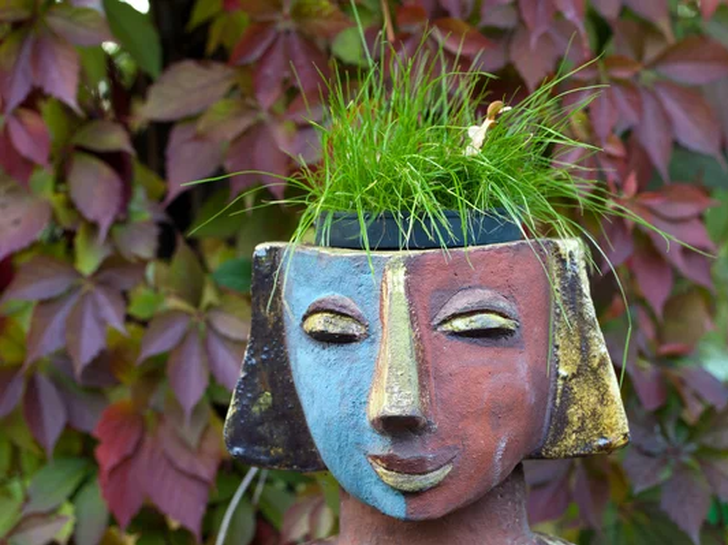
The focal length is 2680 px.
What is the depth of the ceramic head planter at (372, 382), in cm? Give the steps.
Opposite edges: (224, 422), (627, 422)
True size ≈ 24.0 cm
Apparent size = 627 - 224 = 403 px
Distance = focal length * true size / apparent size = 2680 * 24.0 / 403 = 159.6 cm
